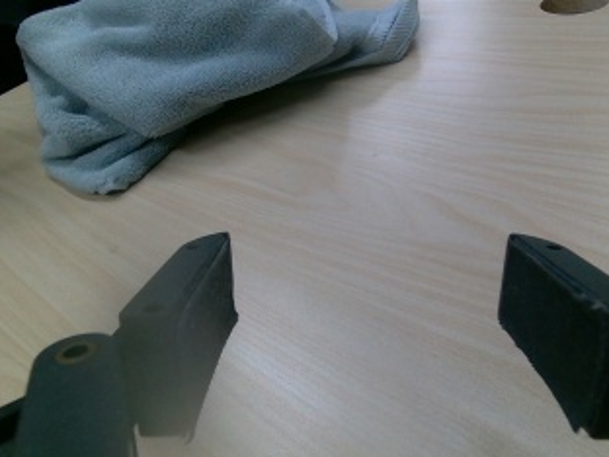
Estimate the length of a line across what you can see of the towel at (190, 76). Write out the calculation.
Real size: about 29.9 cm
Edges: (35, 111), (418, 26)
Size in the image = sqrt((418 - 35)^2 + (111 - 26)^2) = 392 px
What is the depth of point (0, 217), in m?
0.309
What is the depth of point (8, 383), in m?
0.195
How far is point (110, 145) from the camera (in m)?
0.305
